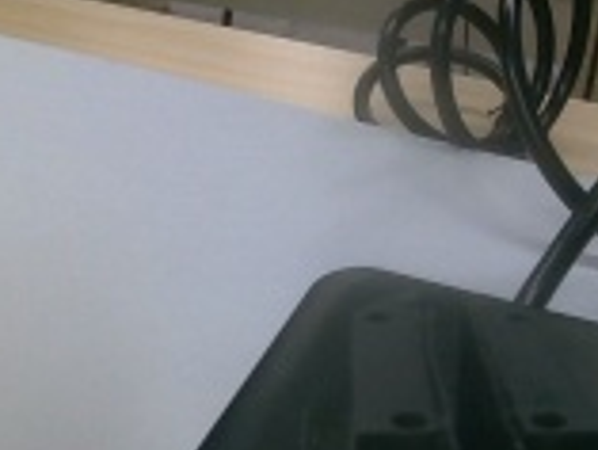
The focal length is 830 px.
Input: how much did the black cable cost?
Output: can't tell from the photo
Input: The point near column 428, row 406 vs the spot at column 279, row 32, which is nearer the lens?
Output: the point near column 428, row 406
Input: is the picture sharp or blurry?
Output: it's fairly blurry, with soft edges and little fine detail.
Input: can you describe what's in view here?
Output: a dark plastic object with a few holes in it fills the lower right, over a plain pale surface. a black coiled cable is at the top right, and a strip of light wood runs along the far edge of the surface.
